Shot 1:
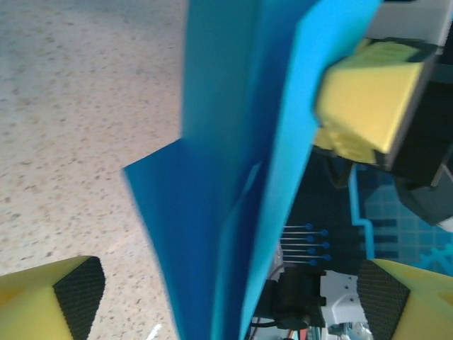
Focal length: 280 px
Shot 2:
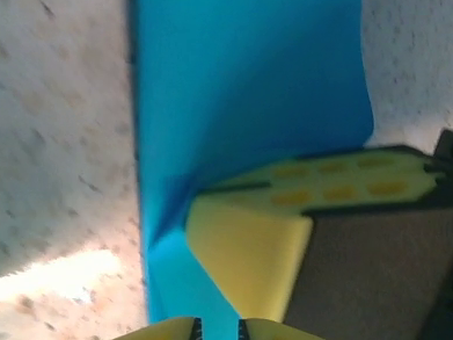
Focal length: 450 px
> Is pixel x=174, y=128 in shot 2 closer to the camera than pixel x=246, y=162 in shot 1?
no
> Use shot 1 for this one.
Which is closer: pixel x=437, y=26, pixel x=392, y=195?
pixel x=437, y=26
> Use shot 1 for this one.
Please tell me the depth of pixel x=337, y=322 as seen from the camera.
roughly 15.7 inches
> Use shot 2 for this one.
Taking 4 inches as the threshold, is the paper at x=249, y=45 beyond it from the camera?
yes
